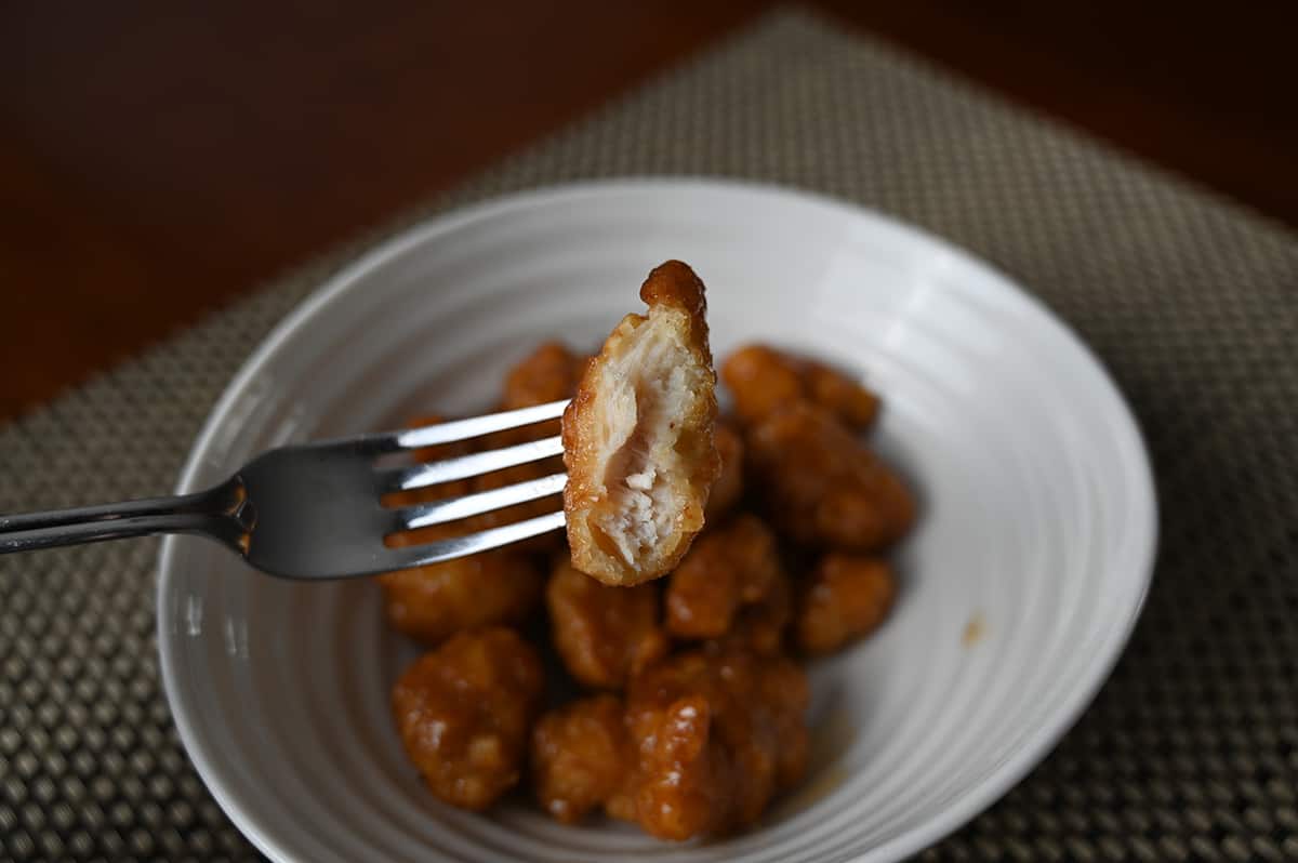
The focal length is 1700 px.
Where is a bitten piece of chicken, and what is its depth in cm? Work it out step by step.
Position in the image: (644, 437)
Edge pixels: (616, 583), (675, 261)
Size in pixels = √((675 - 616)² + (583 - 261)²) = 327 px
True size ≈ 4.5 cm
Depth = focal length · true size / size in pixels = 1700 · 4.5 / 327 = 23.4 cm
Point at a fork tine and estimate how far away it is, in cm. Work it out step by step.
Position in the image: (473, 543)
Edge pixels: (384, 565), (564, 519)
Size in pixels = √((564 - 384)² + (565 - 519)²) = 186 px
True size ≈ 2.9 cm
Depth = focal length · true size / size in pixels = 1700 · 2.9 / 186 = 26.5 cm
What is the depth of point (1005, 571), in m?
0.30
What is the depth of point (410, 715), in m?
0.28
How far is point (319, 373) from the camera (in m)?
0.31
